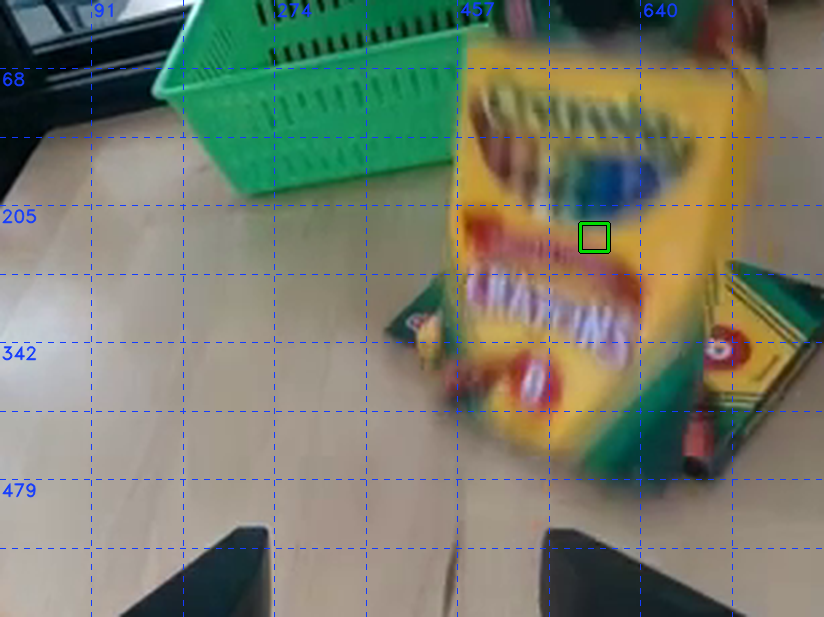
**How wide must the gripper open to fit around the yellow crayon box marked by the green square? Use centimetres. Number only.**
6.9

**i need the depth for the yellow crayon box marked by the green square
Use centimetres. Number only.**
20.1

